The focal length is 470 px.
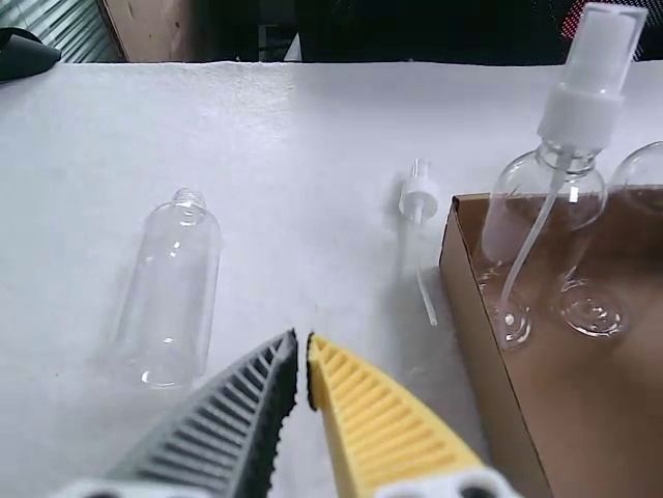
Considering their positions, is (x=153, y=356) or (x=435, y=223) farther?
(x=435, y=223)

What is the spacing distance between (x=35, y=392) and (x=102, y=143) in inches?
7.84

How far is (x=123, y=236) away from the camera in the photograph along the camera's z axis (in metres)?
0.29

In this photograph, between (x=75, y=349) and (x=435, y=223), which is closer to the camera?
(x=75, y=349)

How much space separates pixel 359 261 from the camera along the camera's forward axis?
0.27 m

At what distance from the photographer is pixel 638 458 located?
19.3 cm

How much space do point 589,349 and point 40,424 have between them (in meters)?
0.26

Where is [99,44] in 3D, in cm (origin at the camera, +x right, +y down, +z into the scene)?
(-42.0, -37.2, 84.8)

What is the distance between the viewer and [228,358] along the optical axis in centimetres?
22.9

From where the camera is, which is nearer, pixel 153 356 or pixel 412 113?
pixel 153 356

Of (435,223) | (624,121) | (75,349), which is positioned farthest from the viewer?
(624,121)

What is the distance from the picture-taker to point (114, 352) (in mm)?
233

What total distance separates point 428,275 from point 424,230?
1.37 inches

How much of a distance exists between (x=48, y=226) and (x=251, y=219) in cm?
12.6

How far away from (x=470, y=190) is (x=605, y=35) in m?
0.17

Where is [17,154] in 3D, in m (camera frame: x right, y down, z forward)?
(-0.231, -0.071, 0.344)

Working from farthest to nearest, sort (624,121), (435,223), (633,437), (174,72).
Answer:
1. (174,72)
2. (624,121)
3. (435,223)
4. (633,437)

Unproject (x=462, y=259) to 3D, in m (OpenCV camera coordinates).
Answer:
(0.060, 0.004, 0.216)

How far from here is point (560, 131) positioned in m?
0.15

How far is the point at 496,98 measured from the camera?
0.38 metres

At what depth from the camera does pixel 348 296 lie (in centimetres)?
25.3

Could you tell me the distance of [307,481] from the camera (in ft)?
0.63

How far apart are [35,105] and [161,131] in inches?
4.74
